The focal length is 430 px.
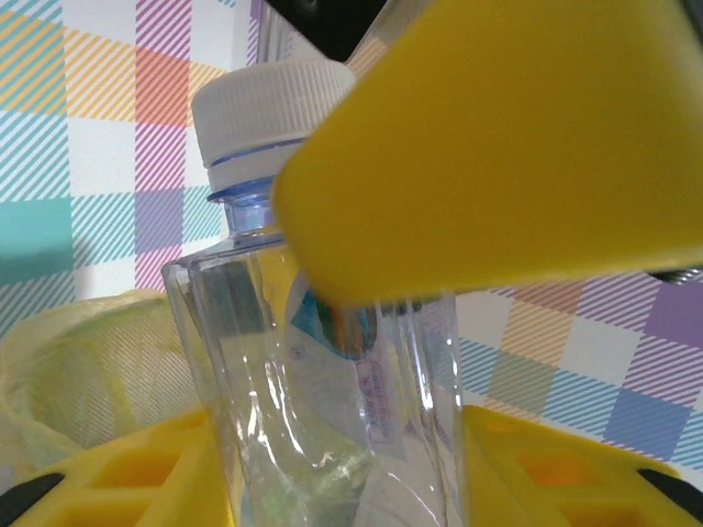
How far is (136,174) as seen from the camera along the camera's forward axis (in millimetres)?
558

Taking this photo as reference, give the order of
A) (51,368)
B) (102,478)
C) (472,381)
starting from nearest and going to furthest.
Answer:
(102,478)
(51,368)
(472,381)

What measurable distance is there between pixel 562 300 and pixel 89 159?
0.656 meters

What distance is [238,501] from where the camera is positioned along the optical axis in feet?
0.254

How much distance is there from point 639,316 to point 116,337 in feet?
2.125

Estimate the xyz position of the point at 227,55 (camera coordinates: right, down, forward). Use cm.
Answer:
(-17.8, -31.9, 65.2)

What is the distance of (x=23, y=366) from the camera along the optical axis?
0.266 m

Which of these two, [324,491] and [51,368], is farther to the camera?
[51,368]

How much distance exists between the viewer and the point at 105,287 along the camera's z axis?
55.8cm

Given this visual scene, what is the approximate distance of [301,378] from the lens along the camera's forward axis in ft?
0.228

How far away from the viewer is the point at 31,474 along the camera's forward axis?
0.210 metres

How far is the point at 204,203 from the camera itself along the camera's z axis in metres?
0.692

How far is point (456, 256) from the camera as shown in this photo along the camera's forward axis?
0.040m

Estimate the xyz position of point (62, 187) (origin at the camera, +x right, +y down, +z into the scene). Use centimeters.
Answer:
(-31.4, -8.6, 47.3)

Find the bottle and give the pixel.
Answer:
[276,384]

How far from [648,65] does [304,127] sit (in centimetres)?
5.2

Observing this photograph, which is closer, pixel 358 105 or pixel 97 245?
pixel 358 105

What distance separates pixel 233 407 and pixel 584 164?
6.2 centimetres
